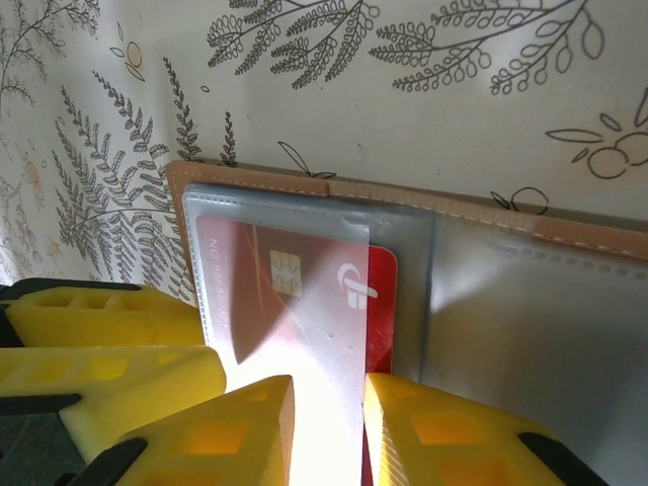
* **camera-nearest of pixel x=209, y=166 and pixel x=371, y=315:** Pixel x=371, y=315.
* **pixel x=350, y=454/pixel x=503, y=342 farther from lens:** Pixel x=350, y=454.
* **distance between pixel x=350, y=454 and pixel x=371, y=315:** 1.8 inches.
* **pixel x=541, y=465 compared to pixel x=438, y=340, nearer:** Pixel x=541, y=465.
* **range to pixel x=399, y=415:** 2.7 inches.
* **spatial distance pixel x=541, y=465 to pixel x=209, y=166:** 4.1 inches.
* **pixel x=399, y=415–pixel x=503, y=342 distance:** 1.0 inches.
